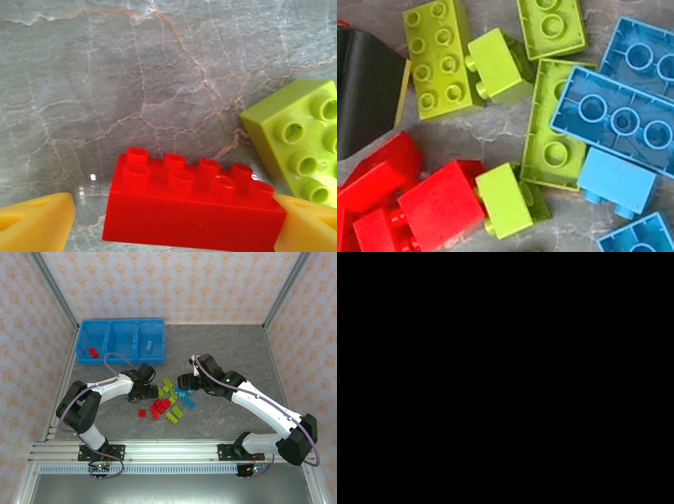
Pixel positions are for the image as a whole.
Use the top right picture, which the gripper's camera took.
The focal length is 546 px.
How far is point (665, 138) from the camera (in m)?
0.250
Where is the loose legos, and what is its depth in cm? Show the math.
Pixel: (637, 103)
Endpoints: (613, 155), (638, 92)
Apparent span = √((638 - 613)² + (155 - 92)²) = 68 px
Real span ≈ 3.2 cm
Distance from the camera = focal length × real span / apparent span = 546 × 3.2 / 68 = 25.7 cm
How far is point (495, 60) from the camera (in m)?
0.274
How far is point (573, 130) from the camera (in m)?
0.255
